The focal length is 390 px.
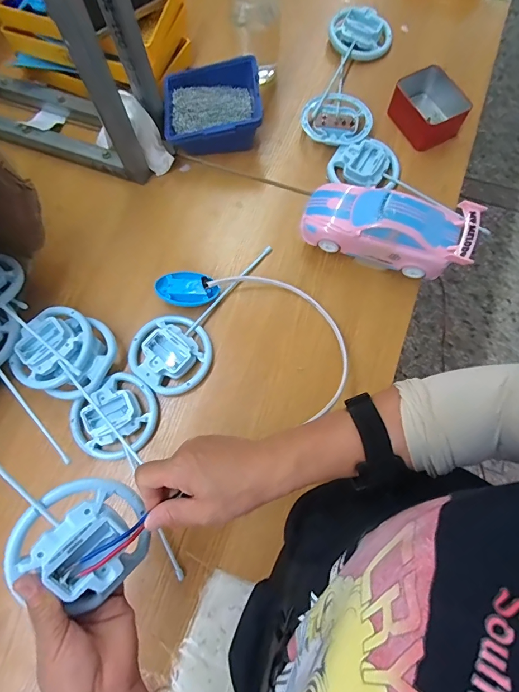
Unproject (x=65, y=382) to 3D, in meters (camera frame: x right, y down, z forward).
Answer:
(-0.241, 0.046, 0.480)

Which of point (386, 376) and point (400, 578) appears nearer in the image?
point (400, 578)

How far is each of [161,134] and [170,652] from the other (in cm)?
64.6

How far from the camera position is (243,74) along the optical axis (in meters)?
0.549

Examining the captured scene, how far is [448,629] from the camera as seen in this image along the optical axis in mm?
135

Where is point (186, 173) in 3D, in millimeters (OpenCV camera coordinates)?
(-110, -260, 580)

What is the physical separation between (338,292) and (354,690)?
0.430 metres

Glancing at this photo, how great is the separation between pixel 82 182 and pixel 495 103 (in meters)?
1.371

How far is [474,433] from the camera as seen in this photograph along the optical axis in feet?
0.937

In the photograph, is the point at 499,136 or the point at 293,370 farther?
the point at 499,136

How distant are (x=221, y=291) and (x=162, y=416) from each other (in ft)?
0.597

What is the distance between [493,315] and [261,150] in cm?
100.7

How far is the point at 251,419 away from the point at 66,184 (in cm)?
43.5

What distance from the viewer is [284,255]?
1.743 feet

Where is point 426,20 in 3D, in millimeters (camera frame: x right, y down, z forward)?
(265, -516, 607)

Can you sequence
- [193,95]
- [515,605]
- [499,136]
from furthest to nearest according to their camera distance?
[499,136] > [193,95] > [515,605]

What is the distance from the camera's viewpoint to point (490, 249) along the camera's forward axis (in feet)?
4.103

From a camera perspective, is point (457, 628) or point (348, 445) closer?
point (457, 628)

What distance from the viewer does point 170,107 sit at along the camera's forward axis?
548mm

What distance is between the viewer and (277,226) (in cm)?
54.4

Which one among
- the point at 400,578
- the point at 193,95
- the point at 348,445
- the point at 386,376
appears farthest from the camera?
the point at 193,95

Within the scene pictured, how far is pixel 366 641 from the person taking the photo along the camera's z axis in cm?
15.0

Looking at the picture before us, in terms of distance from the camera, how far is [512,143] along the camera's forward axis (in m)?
1.265
